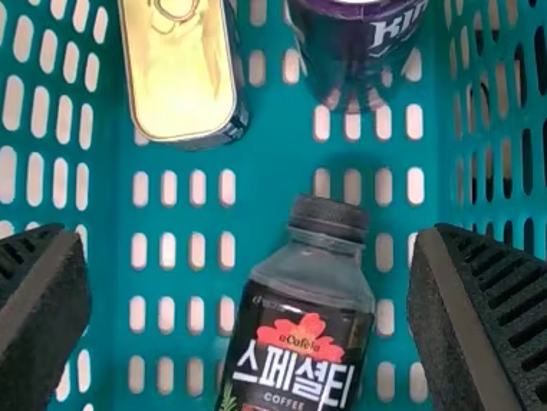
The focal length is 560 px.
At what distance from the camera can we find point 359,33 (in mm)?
196

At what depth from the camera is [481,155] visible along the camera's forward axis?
0.837 feet

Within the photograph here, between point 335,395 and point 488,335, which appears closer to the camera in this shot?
point 488,335

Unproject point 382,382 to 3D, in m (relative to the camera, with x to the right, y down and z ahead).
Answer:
(0.061, 0.100, 0.316)

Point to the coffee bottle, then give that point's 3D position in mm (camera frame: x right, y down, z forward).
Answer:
(289, 378), at (7, 77, 252)

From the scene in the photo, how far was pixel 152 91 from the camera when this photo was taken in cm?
29.0

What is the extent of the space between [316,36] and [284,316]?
0.12m

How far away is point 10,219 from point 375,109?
0.20 meters

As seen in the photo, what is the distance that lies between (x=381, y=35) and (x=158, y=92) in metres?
0.14

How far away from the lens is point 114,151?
339mm

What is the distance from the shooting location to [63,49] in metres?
0.29

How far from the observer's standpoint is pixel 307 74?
28.4 cm

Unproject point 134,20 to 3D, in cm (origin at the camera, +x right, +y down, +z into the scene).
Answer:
(-7.3, -9.7, 29.4)

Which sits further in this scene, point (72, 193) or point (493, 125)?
point (72, 193)

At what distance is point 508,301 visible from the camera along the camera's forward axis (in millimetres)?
93

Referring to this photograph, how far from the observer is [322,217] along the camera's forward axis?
27.1 centimetres

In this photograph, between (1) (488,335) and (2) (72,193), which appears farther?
(2) (72,193)

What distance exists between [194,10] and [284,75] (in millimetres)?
68
